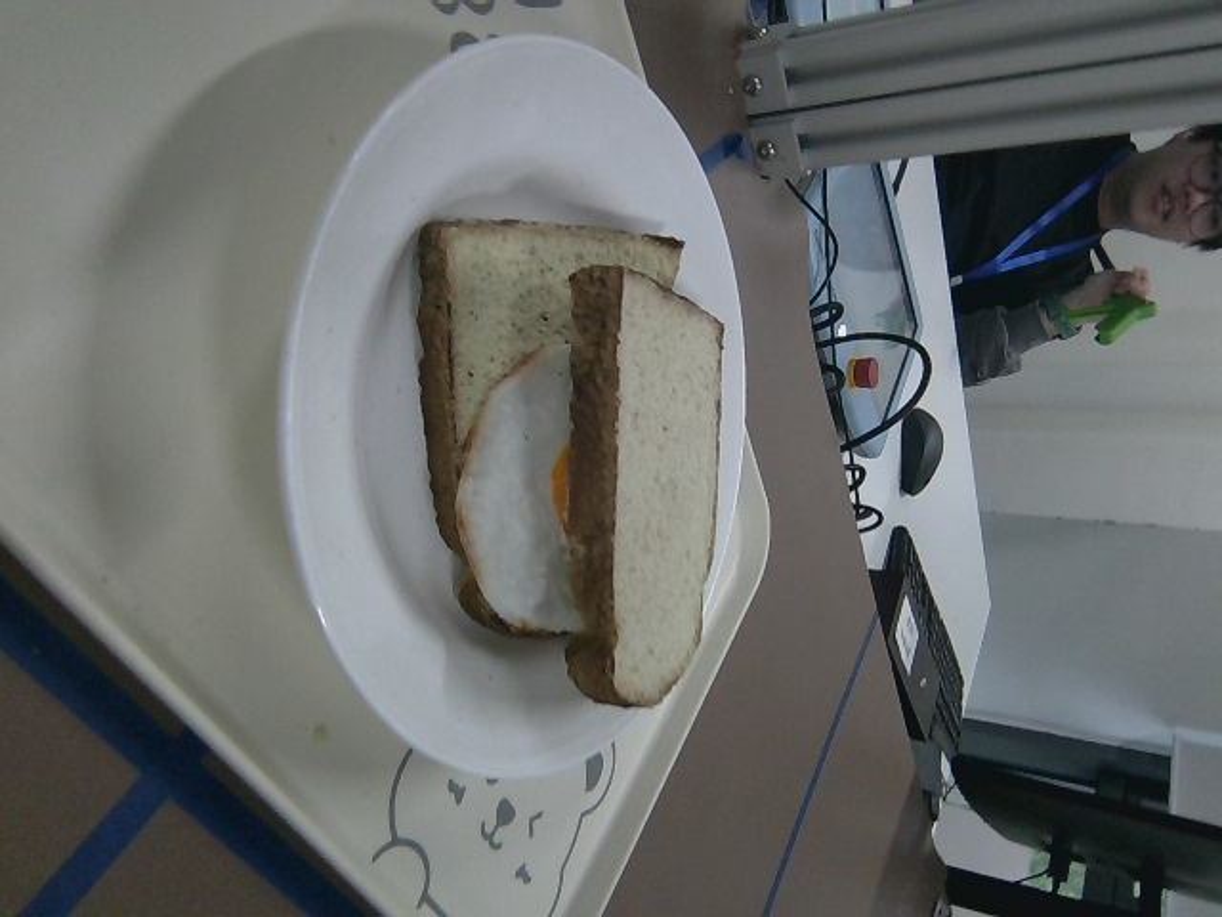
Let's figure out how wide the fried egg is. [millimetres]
35 millimetres
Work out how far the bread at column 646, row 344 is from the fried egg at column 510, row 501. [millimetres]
About 63 millimetres, straight-line.
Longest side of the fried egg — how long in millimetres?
Around 78 millimetres, longest side.
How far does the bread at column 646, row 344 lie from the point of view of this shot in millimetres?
The depth is 268 millimetres.
